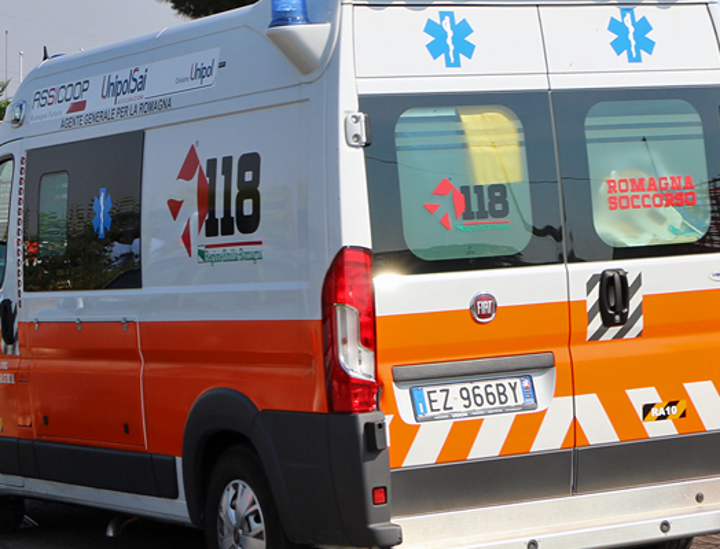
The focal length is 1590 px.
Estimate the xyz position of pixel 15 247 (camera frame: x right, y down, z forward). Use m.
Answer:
(-1.87, -0.15, 8.64)

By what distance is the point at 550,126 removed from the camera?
656cm

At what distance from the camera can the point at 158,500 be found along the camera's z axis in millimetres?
7412

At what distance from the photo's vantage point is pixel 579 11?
6.73 metres

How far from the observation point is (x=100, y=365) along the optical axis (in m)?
7.83

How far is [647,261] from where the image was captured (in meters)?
6.67

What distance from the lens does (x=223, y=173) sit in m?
6.91

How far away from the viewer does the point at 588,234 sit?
21.6 feet

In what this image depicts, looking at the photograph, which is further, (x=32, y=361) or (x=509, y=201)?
(x=32, y=361)

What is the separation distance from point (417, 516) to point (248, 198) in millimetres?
1534

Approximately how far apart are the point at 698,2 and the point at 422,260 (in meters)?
1.84

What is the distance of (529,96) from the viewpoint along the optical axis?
258 inches

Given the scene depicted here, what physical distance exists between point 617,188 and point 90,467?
3.06 metres

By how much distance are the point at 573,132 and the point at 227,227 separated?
5.04 feet

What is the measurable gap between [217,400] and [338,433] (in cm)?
87

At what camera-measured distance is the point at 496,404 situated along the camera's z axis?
20.9 feet

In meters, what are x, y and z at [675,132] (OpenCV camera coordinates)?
(1.36, -0.61, 6.80)

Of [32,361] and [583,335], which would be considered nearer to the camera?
[583,335]

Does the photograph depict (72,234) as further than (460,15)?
Yes

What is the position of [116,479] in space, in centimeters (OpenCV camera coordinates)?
(-118, 100, 773)

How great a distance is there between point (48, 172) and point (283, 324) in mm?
2549
